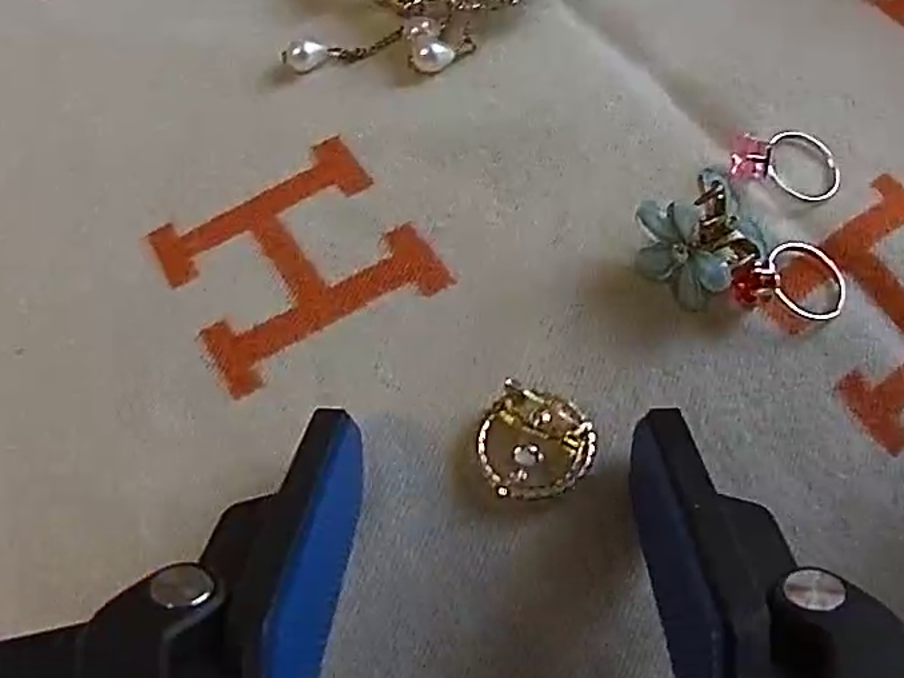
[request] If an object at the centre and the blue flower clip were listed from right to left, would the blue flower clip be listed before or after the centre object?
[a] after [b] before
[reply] b
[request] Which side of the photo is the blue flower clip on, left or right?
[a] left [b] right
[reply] b
